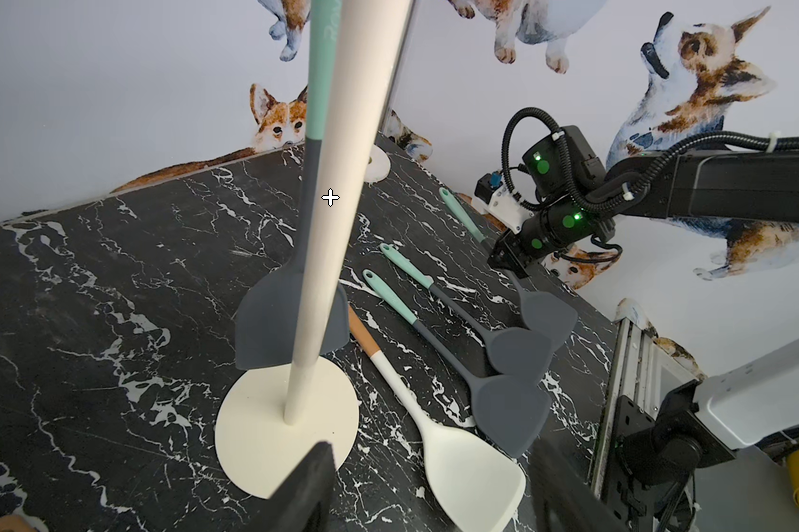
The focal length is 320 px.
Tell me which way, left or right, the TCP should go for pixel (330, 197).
left
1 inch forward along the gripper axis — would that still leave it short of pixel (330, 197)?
yes
